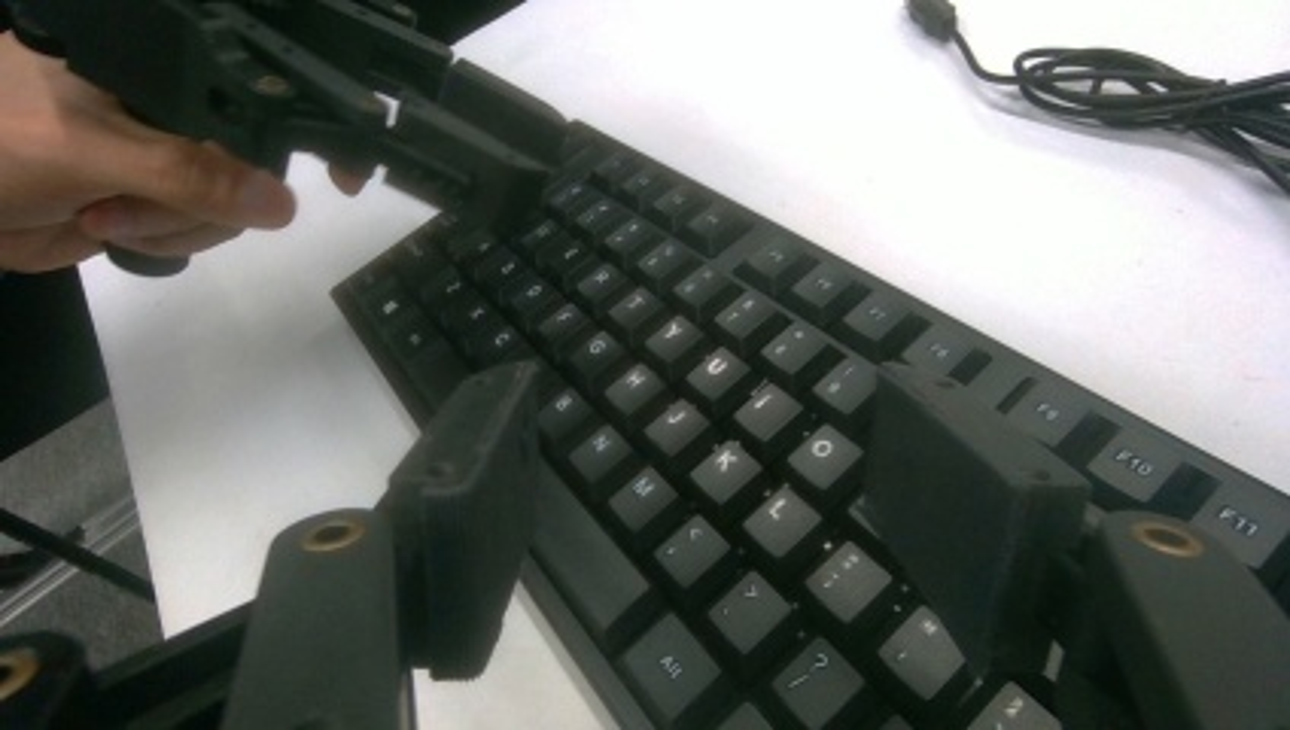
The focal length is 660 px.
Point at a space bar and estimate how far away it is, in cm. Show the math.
Pixel: (606, 591)
Endpoints: (553, 579), (611, 535)
Apparent span = sqrt((611 - 553)^2 + (579 - 535)^2) = 73 px
Actual span ≈ 1.7 cm
Distance from the camera = focal length * actual span / apparent span = 660 * 1.7 / 73 = 15.4 cm
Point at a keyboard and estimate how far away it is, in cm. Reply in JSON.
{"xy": [740, 615], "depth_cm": 13.8}
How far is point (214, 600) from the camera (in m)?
0.199
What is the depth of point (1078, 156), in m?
0.226
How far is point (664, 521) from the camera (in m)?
0.159
